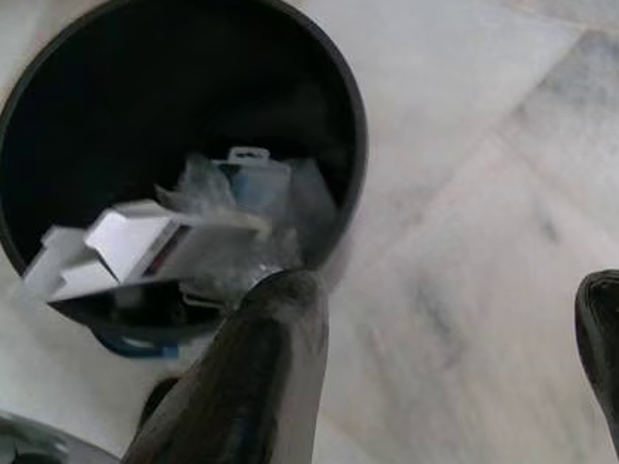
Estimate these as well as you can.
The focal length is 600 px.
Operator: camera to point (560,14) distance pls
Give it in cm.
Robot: 70.8
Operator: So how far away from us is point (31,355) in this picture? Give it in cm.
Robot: 71.5
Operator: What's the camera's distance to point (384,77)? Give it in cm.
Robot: 72.4
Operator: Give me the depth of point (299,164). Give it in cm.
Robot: 64.0
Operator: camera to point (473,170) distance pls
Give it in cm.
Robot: 68.8
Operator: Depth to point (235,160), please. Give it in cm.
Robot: 63.7
